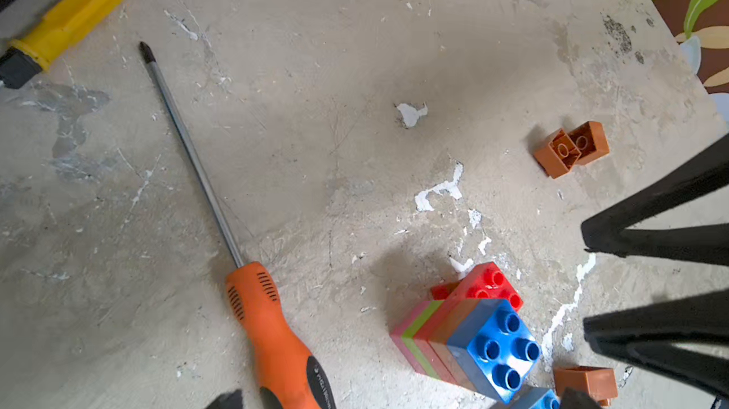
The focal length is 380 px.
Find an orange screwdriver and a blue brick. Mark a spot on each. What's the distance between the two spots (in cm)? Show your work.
Orange screwdriver: pixel (296, 392), depth ≈ 19.1 cm
Blue brick: pixel (495, 348), depth ≈ 17.3 cm
Offset across the image ≈ 10.0 cm
Depth offset = 19.1 − 17.3 = 1.8 cm
Total distance = √(offset across the image² + depth offset²) = √(10.0² + 1.8²) = 10.2 cm
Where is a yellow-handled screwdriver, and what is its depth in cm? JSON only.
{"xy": [70, 19], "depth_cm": 21.2}
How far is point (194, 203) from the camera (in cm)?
22.6
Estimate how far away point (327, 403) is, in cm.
20.0
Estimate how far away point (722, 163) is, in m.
0.13
